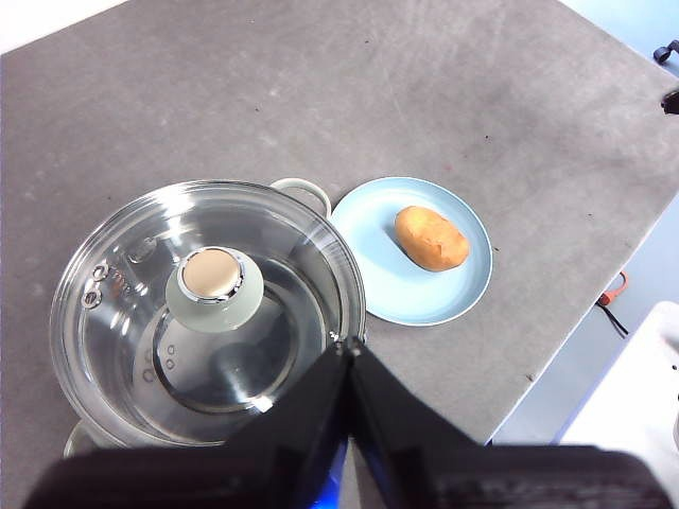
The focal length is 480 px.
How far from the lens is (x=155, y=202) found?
42.8cm

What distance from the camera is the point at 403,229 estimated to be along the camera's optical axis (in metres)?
0.556

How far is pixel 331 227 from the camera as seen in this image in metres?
0.436

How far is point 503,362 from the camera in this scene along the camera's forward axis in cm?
54.2

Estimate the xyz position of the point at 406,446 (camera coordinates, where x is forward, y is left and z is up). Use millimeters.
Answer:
(71, -9, -28)

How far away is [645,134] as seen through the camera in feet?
2.416

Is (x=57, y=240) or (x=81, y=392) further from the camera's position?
(x=57, y=240)

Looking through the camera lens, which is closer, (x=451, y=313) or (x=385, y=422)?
(x=385, y=422)

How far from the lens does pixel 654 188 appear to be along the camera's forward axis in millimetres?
686

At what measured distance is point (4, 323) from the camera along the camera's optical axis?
1.647 feet

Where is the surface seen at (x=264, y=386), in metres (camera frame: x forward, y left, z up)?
(0.442, 0.076, -0.121)

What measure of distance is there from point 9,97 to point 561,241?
2.461 ft

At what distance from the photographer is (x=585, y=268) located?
61.0cm

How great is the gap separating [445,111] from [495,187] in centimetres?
14.3

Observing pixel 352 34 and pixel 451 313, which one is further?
pixel 352 34

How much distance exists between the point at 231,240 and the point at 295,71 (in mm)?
368

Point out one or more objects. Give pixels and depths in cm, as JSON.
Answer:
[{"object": "lid", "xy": [207, 308], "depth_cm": 34.4}]

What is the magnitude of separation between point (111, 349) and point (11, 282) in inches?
8.37
